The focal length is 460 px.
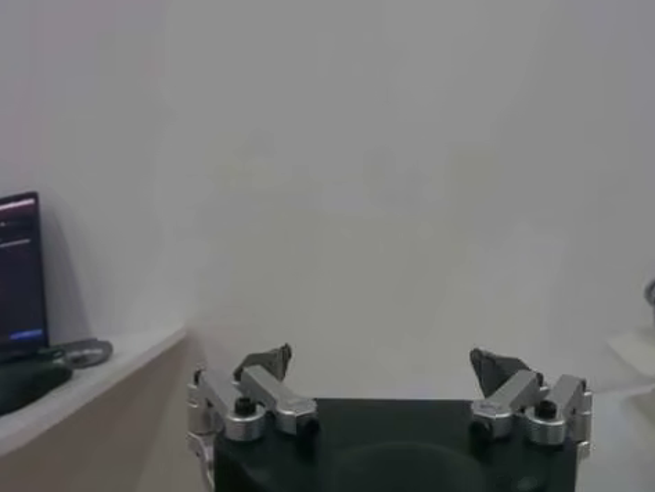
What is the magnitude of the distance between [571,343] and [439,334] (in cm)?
19.9

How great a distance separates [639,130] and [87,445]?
3.397 ft

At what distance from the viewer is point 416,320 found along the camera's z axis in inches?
27.71

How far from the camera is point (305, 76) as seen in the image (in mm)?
706

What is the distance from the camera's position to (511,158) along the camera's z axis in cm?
65.8

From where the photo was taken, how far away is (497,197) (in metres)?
0.666

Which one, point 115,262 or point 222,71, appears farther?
point 115,262

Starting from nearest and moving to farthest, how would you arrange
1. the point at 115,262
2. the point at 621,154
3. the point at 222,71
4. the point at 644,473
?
the point at 644,473, the point at 621,154, the point at 222,71, the point at 115,262

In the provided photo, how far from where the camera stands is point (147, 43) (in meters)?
0.748

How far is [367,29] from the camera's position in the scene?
2.244 ft

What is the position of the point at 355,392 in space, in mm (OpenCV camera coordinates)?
(46, 236, 732)

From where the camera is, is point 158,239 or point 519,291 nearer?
point 519,291

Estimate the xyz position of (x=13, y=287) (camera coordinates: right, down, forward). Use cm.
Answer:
(-50.4, 6.7, 77.0)

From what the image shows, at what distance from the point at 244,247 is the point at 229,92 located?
24.4cm

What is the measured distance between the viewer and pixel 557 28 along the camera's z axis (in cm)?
63.6

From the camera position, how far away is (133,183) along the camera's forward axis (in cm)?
77.3

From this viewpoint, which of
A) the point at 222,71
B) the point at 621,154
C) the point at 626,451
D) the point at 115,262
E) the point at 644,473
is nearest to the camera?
the point at 644,473

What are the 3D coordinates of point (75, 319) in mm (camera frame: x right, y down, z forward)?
(-431, 126, 816)

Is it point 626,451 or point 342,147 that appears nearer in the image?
point 626,451

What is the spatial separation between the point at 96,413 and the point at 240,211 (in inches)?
17.52

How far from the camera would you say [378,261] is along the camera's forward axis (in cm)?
70.7

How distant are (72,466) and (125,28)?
75.6 centimetres

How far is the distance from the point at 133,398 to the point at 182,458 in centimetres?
13.3
